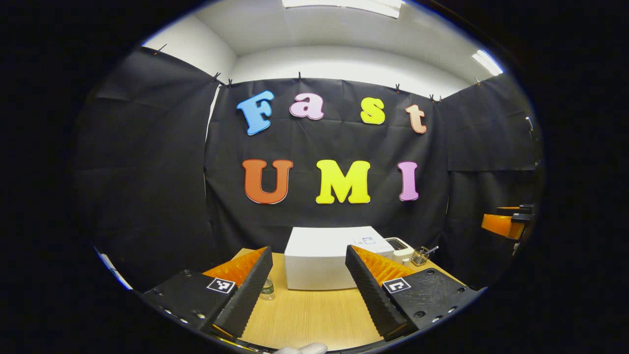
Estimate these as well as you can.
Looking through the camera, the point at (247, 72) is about 84.0 cm away.
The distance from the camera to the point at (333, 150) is 88.4 cm.
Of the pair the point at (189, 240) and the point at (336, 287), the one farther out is the point at (189, 240).
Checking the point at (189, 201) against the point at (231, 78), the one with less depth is the point at (189, 201).
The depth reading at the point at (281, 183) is 86.6 cm.
